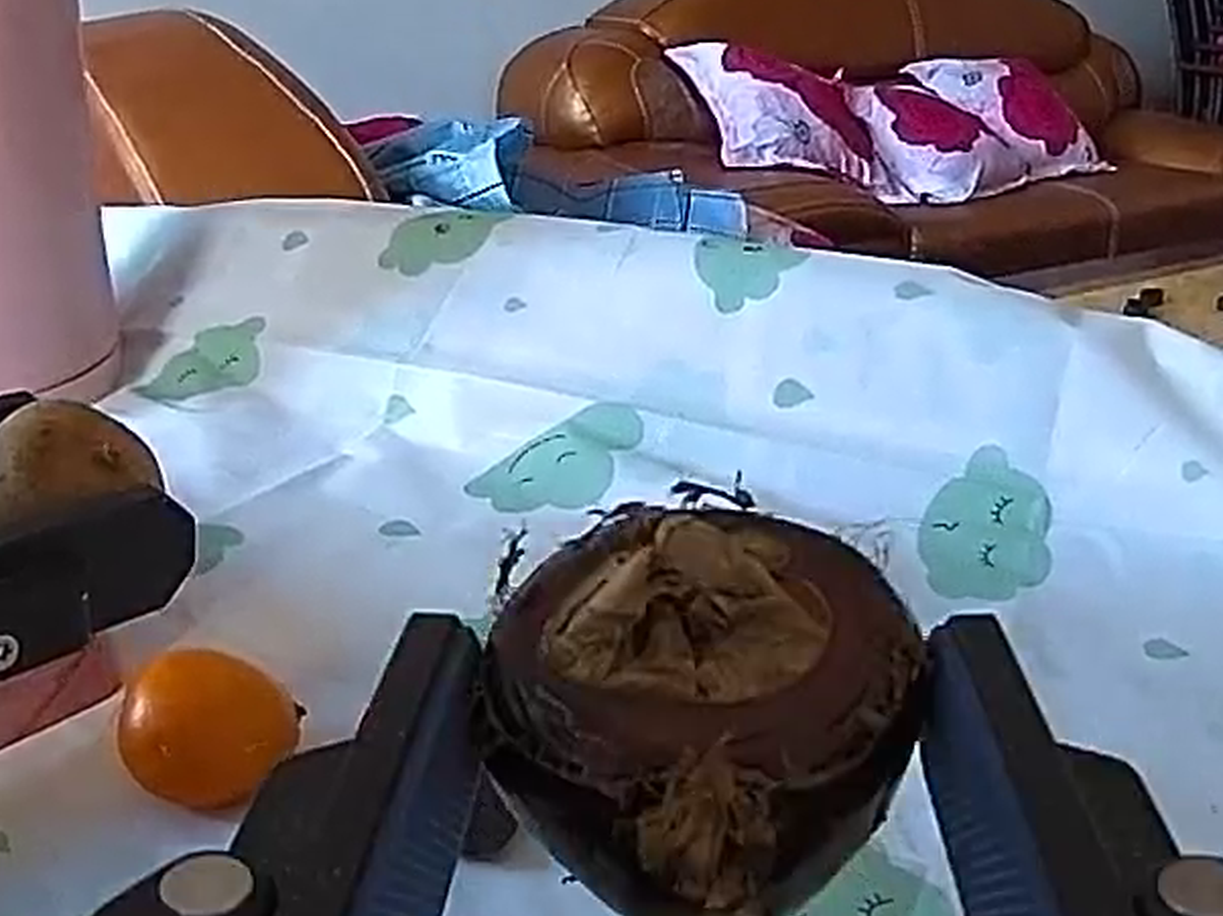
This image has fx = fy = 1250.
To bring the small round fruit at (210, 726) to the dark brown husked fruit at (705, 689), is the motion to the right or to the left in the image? Right.
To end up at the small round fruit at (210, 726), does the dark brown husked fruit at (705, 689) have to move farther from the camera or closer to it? Farther.
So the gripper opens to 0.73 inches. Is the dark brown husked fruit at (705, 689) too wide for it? Yes.
